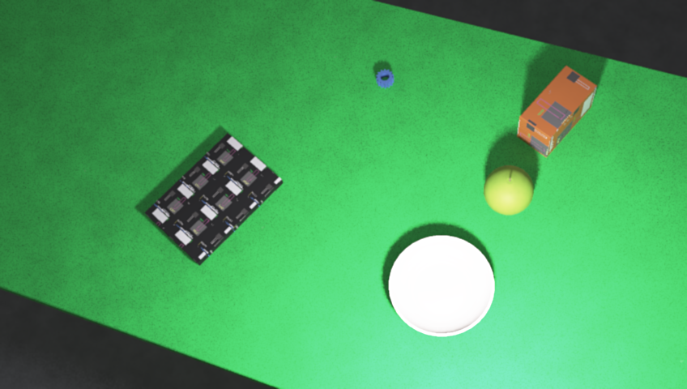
the depth at the gear at pixel (382, 75)?
164 cm
How far is it from the book at pixel (214, 198) over to the gear at pixel (382, 75)?
37 cm
Guess how far the book at pixel (214, 198) is from the lens.
158 cm
